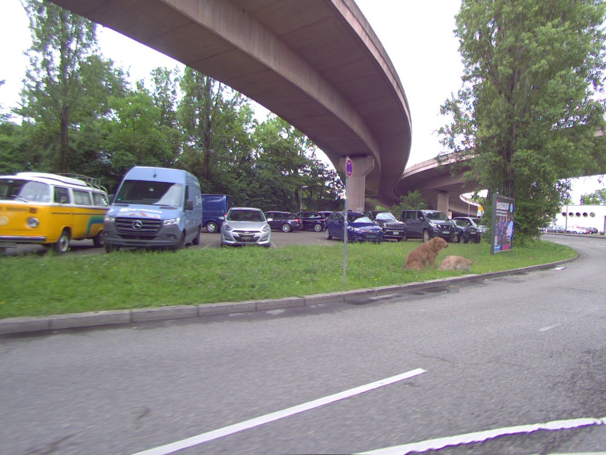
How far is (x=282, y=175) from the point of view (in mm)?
46259

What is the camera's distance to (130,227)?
994 cm

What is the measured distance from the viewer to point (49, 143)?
26190 millimetres

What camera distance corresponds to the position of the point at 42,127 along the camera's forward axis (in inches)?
1109

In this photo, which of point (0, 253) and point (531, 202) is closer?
point (0, 253)

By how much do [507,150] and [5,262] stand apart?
25.6 m

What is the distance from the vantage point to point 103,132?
32288mm

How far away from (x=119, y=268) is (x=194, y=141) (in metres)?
26.4

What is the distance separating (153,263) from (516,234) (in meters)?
20.4

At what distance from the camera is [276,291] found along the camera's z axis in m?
7.56

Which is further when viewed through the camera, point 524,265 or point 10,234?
point 524,265

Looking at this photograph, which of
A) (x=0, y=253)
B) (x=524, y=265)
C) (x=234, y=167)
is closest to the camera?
(x=0, y=253)

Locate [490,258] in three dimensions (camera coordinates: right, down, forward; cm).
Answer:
(805, 125, 1551)

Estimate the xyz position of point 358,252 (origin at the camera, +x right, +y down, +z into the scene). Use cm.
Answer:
(191, 81, 1254)

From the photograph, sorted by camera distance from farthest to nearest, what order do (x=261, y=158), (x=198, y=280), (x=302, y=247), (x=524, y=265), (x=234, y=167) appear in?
(x=261, y=158)
(x=234, y=167)
(x=524, y=265)
(x=302, y=247)
(x=198, y=280)

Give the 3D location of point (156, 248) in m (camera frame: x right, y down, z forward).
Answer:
(-3.82, 0.53, 10.08)

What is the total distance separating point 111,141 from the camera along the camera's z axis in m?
28.7

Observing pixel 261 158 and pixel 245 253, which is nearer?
pixel 245 253

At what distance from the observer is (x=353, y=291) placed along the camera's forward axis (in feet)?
27.3

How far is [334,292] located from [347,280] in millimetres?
990

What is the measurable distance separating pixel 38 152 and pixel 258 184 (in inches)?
755

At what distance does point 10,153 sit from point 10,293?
2635cm

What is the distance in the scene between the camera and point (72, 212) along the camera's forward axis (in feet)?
34.4
